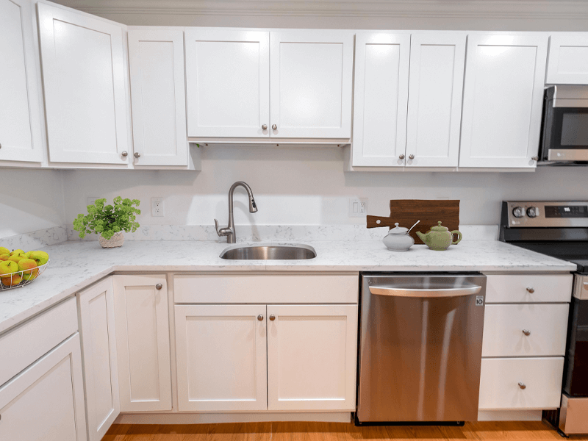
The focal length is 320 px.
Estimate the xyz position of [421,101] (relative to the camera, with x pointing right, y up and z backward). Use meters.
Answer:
(0.71, 0.66, -1.77)

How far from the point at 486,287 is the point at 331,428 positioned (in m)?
1.10

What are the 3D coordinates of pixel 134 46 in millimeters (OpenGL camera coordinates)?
(-863, 937, -1685)

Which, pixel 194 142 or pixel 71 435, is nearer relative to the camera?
pixel 71 435

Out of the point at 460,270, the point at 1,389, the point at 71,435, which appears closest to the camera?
the point at 1,389

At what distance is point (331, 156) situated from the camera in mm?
2099

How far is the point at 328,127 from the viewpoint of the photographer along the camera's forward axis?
1.76m

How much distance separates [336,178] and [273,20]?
3.54ft

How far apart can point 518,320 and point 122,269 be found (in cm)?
196

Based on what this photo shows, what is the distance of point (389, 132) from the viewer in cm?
179

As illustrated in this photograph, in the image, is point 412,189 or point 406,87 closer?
point 406,87

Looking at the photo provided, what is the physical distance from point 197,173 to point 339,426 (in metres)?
1.73

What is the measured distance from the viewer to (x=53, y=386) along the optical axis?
1126 millimetres

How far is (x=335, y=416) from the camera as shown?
1.74 metres

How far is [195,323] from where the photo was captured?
1.55 meters

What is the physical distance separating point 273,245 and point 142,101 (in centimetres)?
112

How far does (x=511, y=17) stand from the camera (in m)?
2.03

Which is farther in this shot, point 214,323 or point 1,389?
point 214,323

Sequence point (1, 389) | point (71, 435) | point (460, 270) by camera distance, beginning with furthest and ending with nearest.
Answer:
1. point (460, 270)
2. point (71, 435)
3. point (1, 389)

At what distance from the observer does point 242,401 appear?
1.62 m

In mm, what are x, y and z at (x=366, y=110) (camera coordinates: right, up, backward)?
(401, 610, -1760)

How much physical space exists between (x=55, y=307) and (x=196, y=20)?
181 centimetres

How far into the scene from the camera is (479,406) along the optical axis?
1.65 metres
